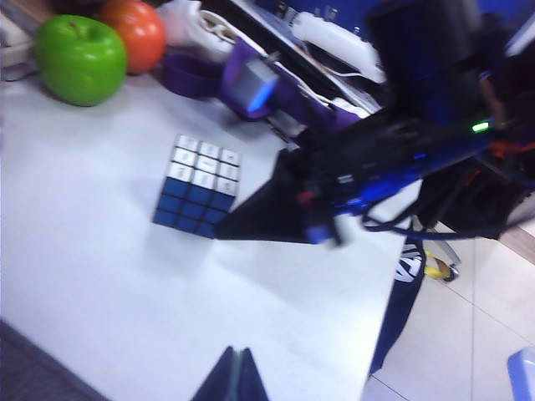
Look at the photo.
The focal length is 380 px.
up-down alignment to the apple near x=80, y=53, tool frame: up by 0.031 m
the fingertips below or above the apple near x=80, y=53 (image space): below
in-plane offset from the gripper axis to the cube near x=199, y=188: left by 0.050 m and down by 0.052 m
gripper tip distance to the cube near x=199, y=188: 0.206 m
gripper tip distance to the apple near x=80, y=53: 0.328 m
